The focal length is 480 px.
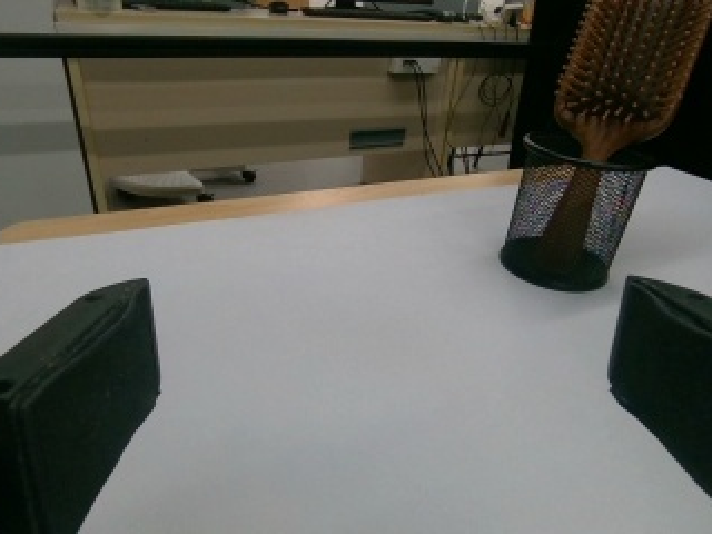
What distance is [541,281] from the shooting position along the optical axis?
367 mm

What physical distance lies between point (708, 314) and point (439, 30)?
1560 mm

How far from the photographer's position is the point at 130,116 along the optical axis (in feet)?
4.14

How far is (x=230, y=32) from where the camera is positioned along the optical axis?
1220mm

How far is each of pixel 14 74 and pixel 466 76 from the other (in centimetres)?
131.8

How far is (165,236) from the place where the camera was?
15.38 inches

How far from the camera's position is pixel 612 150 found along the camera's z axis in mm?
365

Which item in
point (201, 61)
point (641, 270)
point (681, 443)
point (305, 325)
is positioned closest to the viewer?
point (681, 443)

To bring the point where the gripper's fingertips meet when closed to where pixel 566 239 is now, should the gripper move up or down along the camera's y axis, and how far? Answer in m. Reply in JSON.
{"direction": "up", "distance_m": 0.026}

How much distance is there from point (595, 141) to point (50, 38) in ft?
3.11

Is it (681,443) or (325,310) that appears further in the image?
(325,310)

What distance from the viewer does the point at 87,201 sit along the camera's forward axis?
1.28 metres

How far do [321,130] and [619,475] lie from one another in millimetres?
1448

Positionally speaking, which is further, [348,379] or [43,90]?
[43,90]

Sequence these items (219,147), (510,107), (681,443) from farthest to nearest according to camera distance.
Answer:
(510,107)
(219,147)
(681,443)

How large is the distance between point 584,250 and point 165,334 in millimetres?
287

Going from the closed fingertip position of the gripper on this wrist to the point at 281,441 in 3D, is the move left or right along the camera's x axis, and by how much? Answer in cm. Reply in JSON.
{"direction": "left", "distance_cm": 3.9}

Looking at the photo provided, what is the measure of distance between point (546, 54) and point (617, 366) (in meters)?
1.50

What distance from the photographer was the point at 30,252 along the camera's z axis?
35.1cm

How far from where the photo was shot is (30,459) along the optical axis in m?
0.05

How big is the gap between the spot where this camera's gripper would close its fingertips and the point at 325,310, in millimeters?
208

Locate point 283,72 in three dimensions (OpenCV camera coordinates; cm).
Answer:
(-21.3, -57.1, 139.9)

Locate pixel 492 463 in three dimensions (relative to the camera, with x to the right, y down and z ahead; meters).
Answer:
(0.062, 0.089, 0.221)

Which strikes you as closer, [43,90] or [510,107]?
[43,90]

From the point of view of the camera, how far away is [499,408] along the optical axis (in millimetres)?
253

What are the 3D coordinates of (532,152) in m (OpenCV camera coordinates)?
(0.125, -0.081, 0.349)

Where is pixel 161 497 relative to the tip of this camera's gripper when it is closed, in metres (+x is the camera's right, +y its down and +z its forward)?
(-0.084, 0.087, 0.078)
